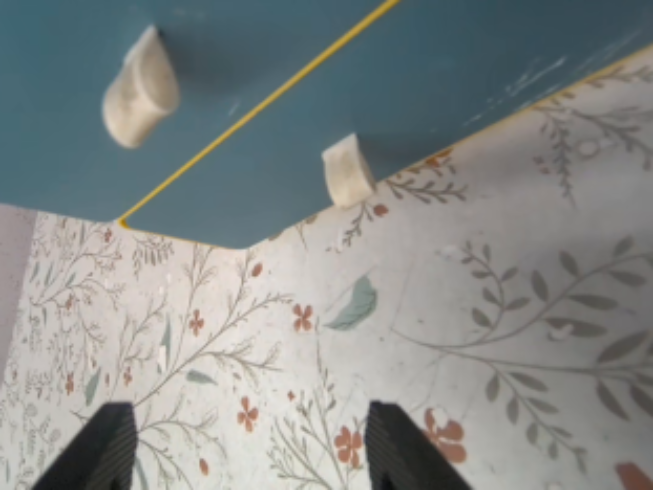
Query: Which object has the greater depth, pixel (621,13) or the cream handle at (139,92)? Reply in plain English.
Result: I'd go with pixel (621,13).
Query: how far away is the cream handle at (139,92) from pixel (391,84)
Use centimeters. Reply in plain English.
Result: Close to 7.3cm.
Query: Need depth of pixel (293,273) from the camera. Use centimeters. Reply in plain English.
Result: 20.2cm.
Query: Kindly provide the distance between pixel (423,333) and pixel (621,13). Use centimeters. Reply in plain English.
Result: Approximately 10.3cm.
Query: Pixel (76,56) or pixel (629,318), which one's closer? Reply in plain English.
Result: It's pixel (76,56).
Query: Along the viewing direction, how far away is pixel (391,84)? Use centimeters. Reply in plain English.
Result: I'd say 11.8cm.
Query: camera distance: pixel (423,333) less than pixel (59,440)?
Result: yes
